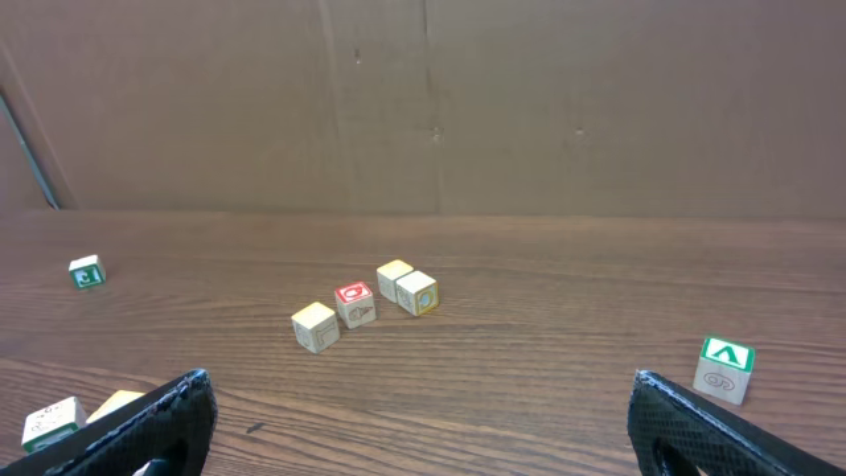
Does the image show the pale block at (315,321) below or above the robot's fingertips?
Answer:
above
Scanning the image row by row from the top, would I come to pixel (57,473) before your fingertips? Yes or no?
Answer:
no
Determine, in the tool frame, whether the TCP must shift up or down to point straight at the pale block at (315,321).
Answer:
down
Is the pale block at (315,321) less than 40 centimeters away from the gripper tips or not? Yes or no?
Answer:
yes
